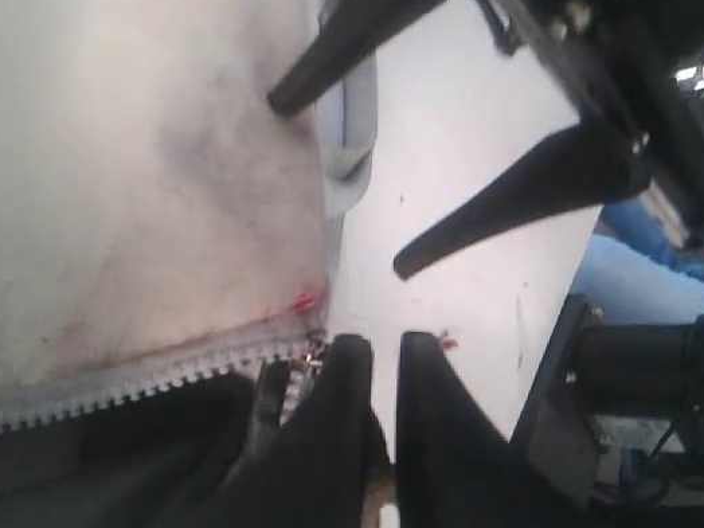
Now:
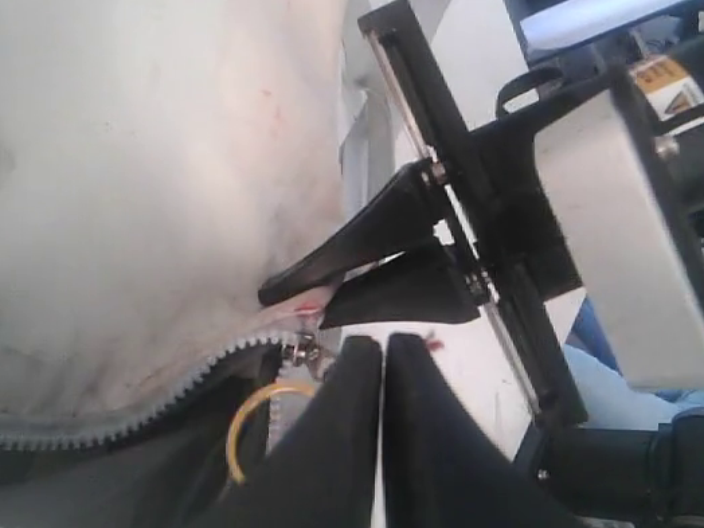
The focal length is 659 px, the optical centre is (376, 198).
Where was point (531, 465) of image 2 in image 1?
[559, 367]
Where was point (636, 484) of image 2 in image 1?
[672, 377]
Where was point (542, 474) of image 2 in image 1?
[570, 377]
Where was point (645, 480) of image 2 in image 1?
[682, 373]
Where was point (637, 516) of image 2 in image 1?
[673, 411]
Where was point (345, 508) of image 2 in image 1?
on the gripper
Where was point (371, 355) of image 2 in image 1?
on the gripper
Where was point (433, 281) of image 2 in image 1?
moved
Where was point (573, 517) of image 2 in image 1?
on the gripper
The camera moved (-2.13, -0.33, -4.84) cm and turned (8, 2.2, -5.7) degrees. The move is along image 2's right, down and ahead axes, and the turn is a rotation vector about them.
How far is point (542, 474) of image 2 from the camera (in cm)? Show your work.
Same point in image 1: (570, 377)
Lens distortion: small
Corrected for the turn = (570, 377) rotated by (-8, -2.2, 5.7) degrees = (528, 496)
Parallax in y = 496 - 474 = 22 px
Pixels from centre = 496 - 198 = 298 px
Depth = (focal length · move down - pixels from centre · move ahead) / parallax = (659 · (-0.33) - 298 · (-4.84)) / 22 = (-217.47 - (-1442.32)) / 22 = 1224.85 / 22 = 55.7 cm
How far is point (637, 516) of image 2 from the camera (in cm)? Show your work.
Same point in image 1: (673, 411)
Lens distortion: small
Corrected for the turn = (673, 411) rotated by (-8, -2.2, 5.7) degrees = (632, 543)
Parallax in y = 543 - 516 = 27 px
Pixels from centre = 543 - 198 = 345 px
Depth = (focal length · move down - pixels from centre · move ahead) / parallax = (659 · (-0.33) - 345 · (-4.84)) / 27 = (-217.47 - (-1669.8)) / 27 = 1452.33 / 27 = 53.8 cm
